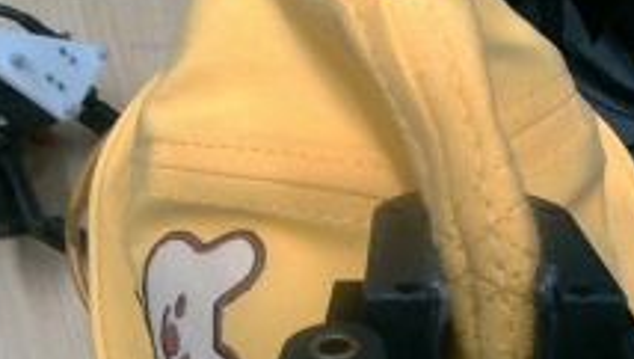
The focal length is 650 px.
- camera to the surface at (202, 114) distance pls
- 13.7 centimeters
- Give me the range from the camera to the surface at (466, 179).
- 8.5 centimeters
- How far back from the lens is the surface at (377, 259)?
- 8.7 centimeters
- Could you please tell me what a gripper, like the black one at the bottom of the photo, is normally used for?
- It is normally used for grasping and holding objects.
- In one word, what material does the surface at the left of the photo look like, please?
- Wood
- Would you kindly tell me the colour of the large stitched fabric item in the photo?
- The large stitched fabric item is yellow.
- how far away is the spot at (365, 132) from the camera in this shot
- 12.1 centimeters
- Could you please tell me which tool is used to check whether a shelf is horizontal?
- A spirit level
